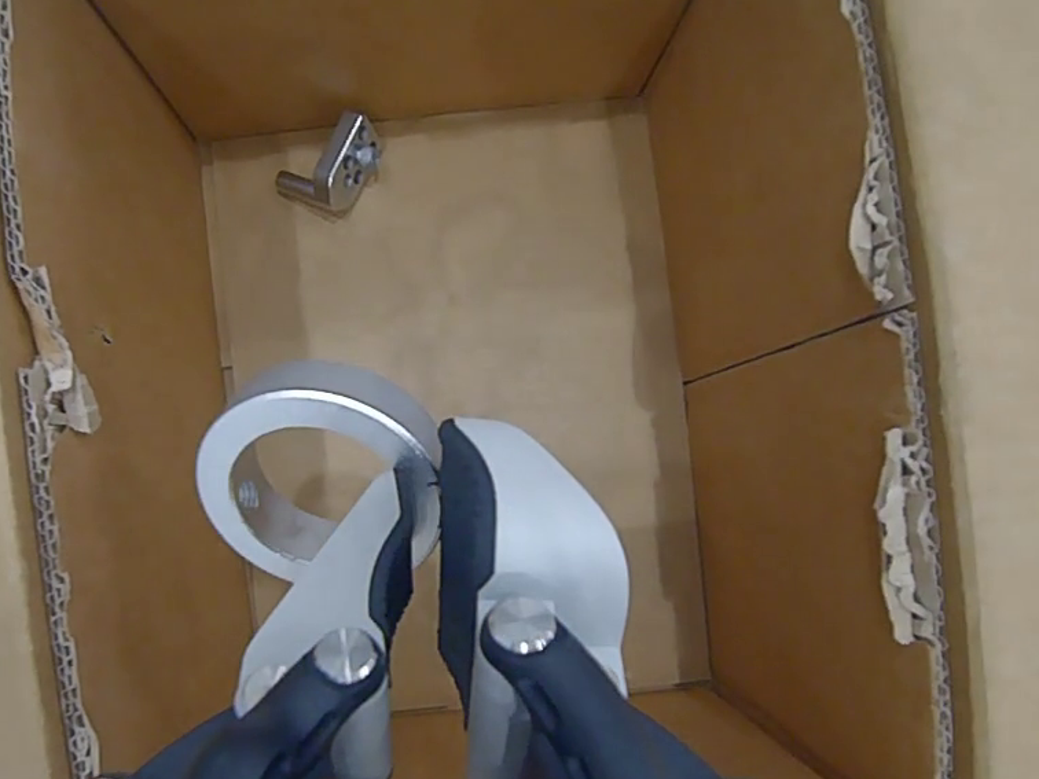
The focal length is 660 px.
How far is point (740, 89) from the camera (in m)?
0.223
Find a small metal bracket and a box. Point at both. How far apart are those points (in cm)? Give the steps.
Small metal bracket: at (351, 155), depth ≈ 29.0 cm
Box: at (870, 166), depth ≈ 16.3 cm
Difference across the image ≈ 16.5 cm
Depth difference = 29.0 - 16.3 = 12.7 cm
Straight-line distance = √(difference across the image² + depth difference²) = √(16.5² + 12.7²) = 20.8 cm
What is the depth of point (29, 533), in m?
0.163
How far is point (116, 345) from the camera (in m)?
0.206
